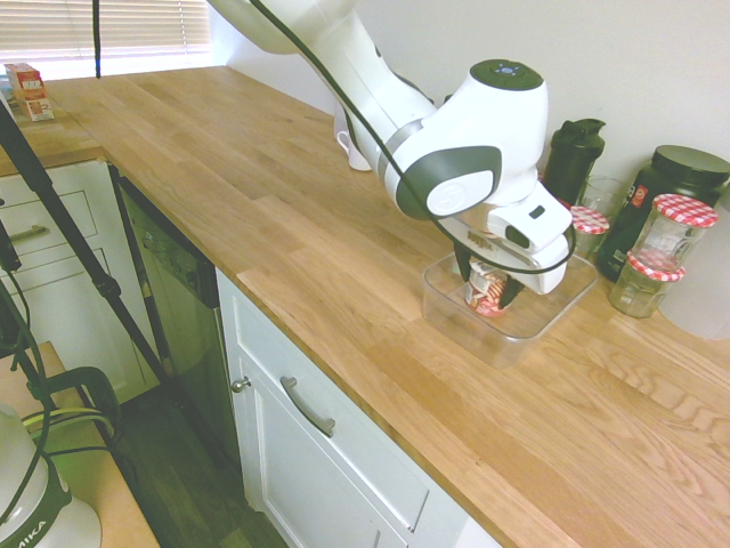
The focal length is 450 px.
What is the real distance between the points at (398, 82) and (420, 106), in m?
0.043
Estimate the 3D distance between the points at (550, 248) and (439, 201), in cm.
15.7
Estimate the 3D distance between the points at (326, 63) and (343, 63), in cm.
1.7
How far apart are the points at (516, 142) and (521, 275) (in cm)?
18.7
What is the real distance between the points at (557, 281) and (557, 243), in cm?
5.2
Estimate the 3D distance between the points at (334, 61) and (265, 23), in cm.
15.0
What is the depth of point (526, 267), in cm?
53.7
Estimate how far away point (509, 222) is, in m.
0.489
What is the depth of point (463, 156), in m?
0.409
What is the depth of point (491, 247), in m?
0.571
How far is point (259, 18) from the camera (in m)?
0.277
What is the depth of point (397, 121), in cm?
44.6
